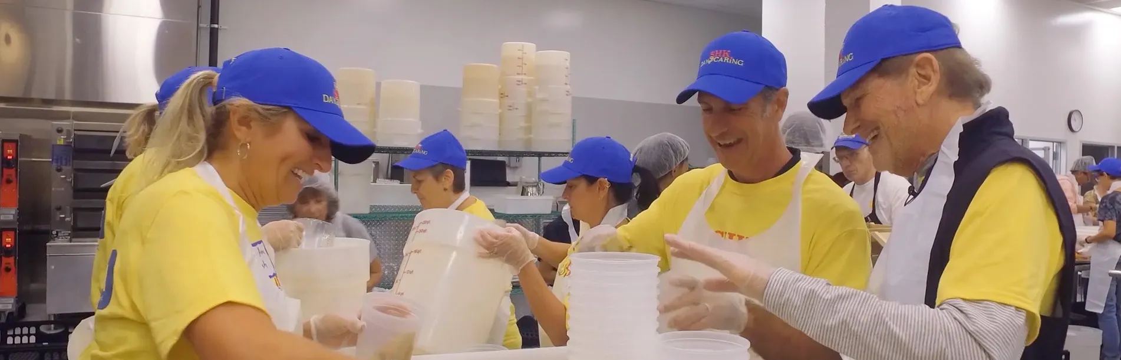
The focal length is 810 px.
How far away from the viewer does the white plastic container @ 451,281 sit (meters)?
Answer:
1.63
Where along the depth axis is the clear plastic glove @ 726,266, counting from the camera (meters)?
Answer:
1.29
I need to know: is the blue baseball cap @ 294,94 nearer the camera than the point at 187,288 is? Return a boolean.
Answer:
False
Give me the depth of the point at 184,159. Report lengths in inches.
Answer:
51
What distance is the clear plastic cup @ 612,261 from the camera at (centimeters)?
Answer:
117
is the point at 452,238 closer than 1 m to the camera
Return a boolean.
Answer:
False
